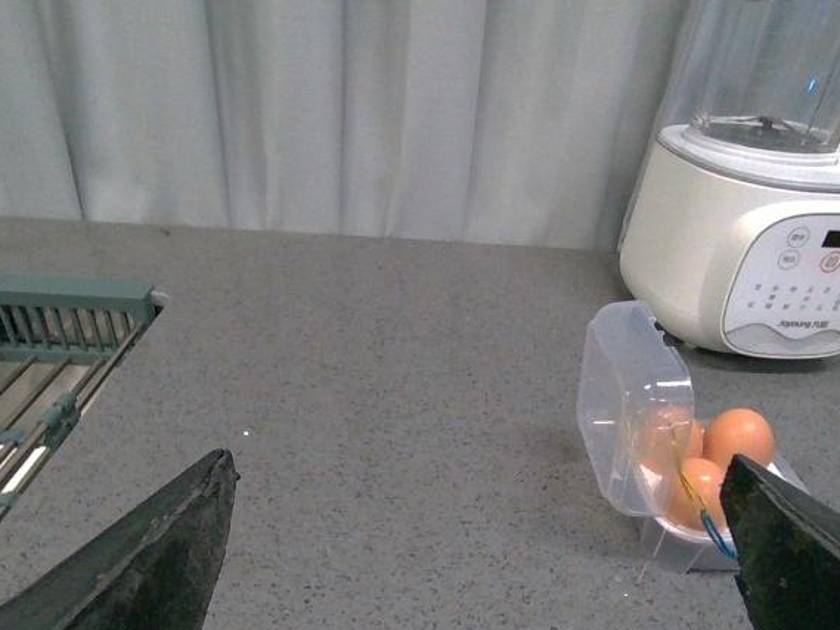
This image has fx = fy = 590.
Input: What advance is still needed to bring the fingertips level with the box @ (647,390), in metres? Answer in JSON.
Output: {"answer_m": 0.172}
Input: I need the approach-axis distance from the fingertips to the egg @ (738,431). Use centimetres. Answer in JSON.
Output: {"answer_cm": 21.9}
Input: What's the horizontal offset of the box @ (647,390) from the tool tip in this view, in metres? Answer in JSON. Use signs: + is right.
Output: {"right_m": 0.106}
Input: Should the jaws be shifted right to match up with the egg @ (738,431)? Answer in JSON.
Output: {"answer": true}
